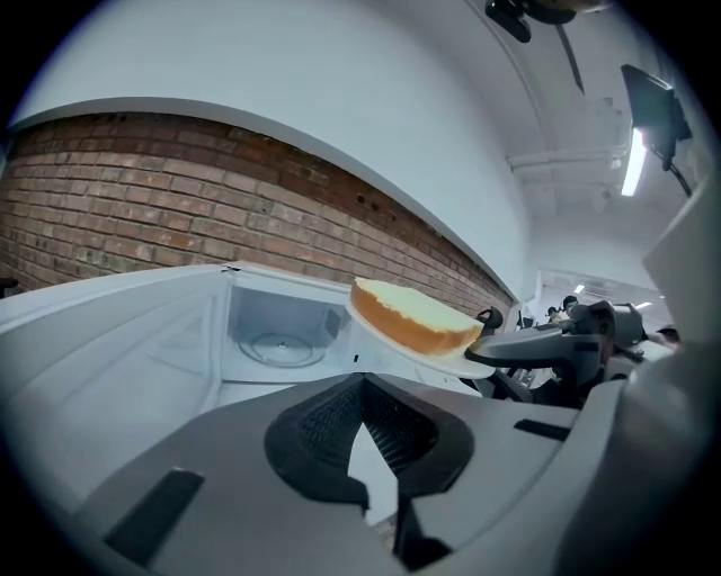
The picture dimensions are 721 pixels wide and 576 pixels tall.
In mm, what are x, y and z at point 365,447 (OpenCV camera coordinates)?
(9, 288, 243)

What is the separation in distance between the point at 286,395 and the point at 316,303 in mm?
561

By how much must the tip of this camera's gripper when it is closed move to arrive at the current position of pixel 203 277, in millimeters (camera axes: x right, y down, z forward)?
(-210, -69, 63)

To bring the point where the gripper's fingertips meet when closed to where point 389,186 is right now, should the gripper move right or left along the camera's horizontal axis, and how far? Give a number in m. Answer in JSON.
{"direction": "right", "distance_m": 0.105}

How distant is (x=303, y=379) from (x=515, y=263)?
2.480 m

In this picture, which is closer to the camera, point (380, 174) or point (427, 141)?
point (380, 174)

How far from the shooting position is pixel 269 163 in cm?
47.4

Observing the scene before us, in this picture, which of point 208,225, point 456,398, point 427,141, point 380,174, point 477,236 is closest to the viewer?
point 456,398

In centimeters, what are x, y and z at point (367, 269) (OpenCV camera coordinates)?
(3.2, -8.8, 75.4)

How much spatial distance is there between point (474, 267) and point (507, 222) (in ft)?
2.160

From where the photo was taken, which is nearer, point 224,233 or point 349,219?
point 224,233

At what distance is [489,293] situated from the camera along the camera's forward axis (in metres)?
1.627

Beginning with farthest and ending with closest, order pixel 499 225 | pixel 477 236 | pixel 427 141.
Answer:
pixel 499 225
pixel 477 236
pixel 427 141

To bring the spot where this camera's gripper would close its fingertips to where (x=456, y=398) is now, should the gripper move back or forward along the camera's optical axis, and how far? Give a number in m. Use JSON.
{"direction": "back", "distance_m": 0.041}

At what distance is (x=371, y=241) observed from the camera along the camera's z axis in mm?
737

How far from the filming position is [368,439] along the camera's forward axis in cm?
26.3

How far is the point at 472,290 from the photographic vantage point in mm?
1360

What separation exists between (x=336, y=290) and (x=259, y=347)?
270 mm

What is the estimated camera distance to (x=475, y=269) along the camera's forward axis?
4.368 feet

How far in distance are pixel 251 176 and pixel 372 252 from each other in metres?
0.559

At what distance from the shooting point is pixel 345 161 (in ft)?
1.683

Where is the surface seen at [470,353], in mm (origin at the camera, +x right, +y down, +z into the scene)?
(83, 49, 112)

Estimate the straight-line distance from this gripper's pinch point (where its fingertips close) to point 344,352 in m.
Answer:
0.344

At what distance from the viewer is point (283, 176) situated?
1.665 ft

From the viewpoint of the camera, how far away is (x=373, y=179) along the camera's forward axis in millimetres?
589

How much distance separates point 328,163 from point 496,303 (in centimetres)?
234.5

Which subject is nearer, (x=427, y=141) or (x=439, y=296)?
(x=427, y=141)
